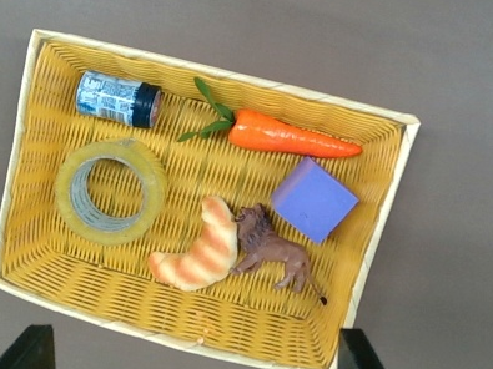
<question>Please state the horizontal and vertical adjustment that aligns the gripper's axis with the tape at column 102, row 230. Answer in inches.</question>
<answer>4.9 left, 2.0 down</answer>
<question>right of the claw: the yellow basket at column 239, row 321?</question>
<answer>Yep</answer>
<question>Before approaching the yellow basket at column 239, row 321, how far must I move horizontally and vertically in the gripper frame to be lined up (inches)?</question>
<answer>0.8 right, 6.3 down</answer>
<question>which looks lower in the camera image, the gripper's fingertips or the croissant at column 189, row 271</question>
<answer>The gripper's fingertips</answer>
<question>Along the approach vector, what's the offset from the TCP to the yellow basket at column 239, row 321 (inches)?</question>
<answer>14.3</answer>
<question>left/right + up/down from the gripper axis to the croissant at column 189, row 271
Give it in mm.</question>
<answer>33 left, 99 down</answer>
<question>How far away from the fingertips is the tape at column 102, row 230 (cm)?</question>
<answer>37.4</answer>
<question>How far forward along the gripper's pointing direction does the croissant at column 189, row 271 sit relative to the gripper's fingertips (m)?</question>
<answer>0.354</answer>
